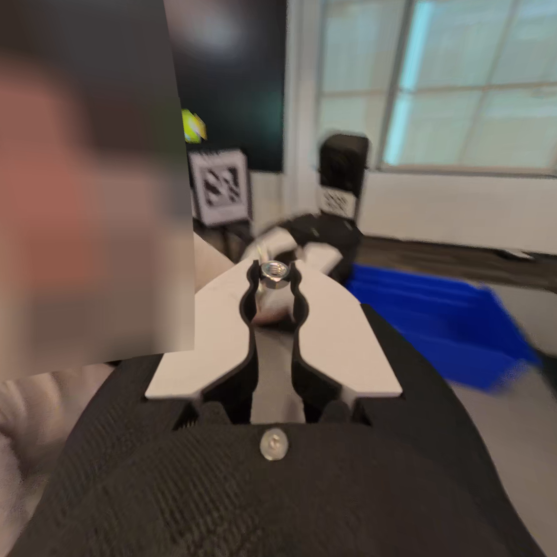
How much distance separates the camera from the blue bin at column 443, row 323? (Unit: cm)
~55.8 centimeters

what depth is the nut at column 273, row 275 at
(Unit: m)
~0.133 meters

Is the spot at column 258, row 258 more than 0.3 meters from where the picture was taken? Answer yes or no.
no

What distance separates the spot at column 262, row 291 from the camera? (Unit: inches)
~6.8 inches

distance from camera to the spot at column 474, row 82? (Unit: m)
~2.090 meters

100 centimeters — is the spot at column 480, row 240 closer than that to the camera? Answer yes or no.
no

